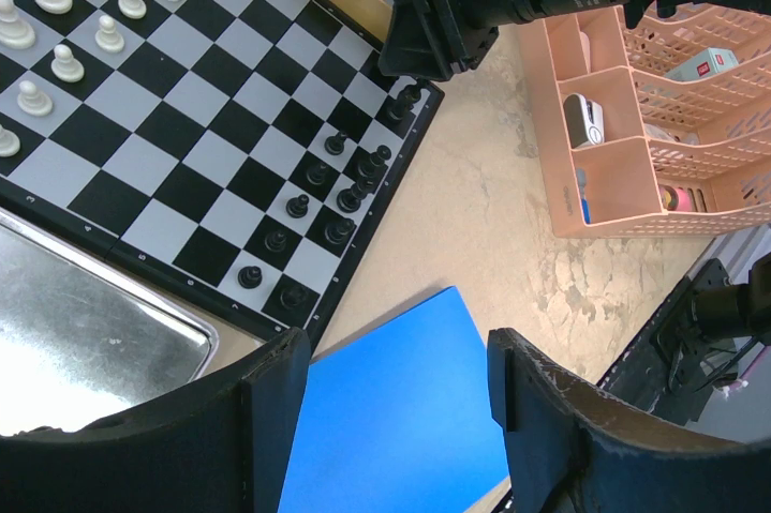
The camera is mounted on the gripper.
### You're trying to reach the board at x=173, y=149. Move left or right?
Left.

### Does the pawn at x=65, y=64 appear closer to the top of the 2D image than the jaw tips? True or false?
True.

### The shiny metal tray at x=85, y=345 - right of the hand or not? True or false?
False.

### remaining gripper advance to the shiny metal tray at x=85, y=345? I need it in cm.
6.5 centimeters.

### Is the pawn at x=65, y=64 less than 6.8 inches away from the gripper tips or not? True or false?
False.

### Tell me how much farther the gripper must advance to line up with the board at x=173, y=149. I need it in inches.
7.1 inches.

